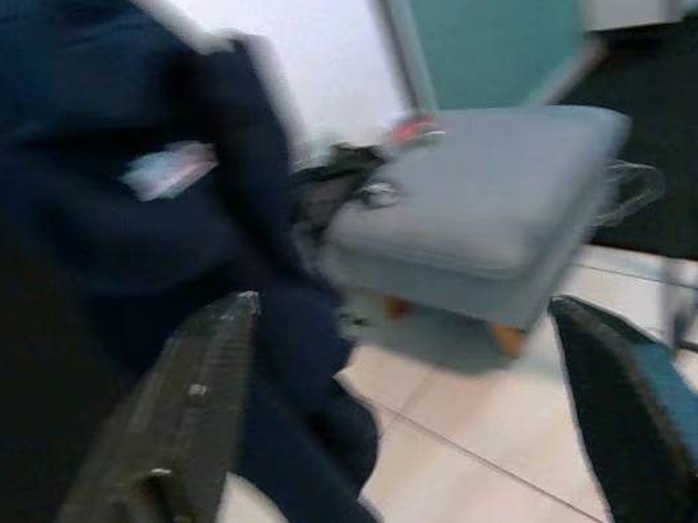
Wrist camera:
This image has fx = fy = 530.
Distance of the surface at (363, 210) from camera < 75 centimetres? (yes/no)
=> no
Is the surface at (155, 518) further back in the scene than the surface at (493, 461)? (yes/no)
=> no
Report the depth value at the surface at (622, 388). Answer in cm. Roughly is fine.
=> 8
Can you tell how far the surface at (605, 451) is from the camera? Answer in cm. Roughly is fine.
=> 9
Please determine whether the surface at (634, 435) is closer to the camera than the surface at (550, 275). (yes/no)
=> yes
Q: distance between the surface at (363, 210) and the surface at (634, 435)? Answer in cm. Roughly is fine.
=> 95
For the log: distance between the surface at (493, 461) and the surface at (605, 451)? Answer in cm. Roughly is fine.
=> 91
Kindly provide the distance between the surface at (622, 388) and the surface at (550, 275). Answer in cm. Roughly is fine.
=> 93
